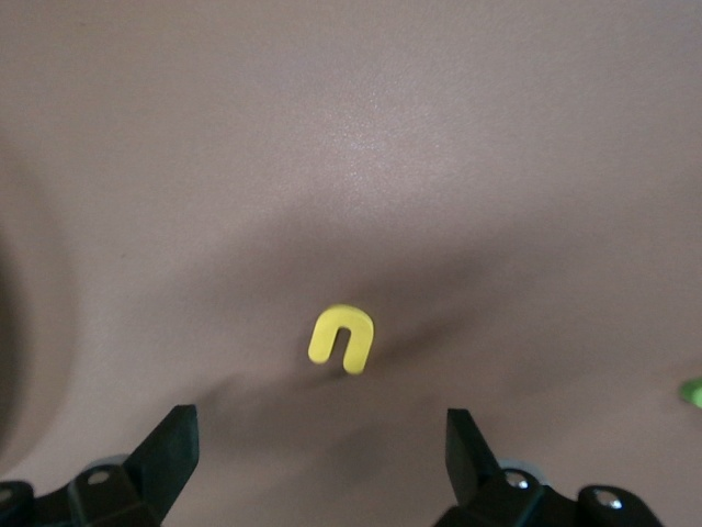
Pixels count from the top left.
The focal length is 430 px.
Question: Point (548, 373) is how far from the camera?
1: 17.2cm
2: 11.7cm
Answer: 1

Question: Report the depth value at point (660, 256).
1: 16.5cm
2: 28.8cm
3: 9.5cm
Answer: 1

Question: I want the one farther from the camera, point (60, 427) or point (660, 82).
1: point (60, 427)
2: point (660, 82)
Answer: 1

